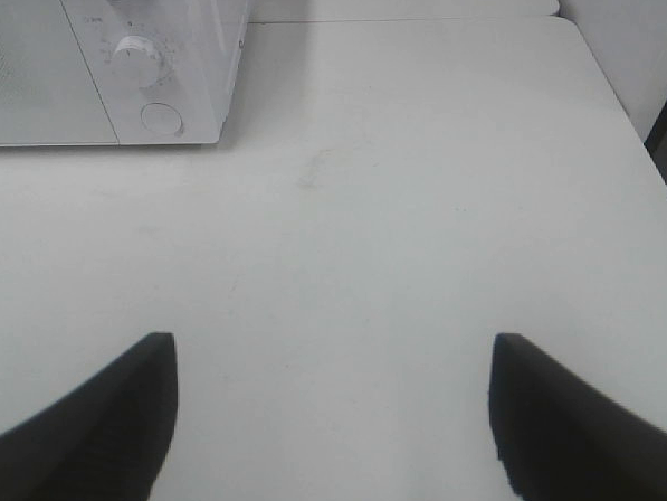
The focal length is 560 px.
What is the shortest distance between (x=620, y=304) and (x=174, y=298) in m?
0.329

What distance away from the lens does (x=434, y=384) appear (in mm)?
375

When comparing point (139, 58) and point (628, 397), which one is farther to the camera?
point (139, 58)

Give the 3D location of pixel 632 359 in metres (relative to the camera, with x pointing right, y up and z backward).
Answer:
(0.202, -0.073, -0.383)

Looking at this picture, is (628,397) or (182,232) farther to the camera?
(182,232)

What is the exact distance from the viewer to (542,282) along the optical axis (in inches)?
16.73

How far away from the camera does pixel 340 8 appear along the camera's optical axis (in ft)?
2.287

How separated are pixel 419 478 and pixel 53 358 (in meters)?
0.260

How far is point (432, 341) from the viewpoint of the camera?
1.294 feet

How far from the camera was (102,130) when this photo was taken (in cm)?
50.4

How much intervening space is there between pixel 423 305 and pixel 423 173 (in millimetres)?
143

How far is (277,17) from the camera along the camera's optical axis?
0.688m

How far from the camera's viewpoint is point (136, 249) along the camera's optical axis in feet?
1.497

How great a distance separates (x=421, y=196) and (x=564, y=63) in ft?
0.875

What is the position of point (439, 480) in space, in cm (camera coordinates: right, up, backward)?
(6.2, -13.5, -33.7)

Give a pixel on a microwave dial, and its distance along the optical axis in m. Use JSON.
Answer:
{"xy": [135, 52], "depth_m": 0.423}

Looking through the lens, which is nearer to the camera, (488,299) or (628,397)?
(628,397)

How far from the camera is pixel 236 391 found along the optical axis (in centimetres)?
37.6
